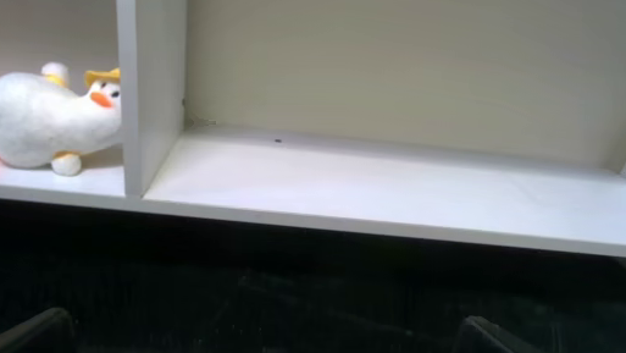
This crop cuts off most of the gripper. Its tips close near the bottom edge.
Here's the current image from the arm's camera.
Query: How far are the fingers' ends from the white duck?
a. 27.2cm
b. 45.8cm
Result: a
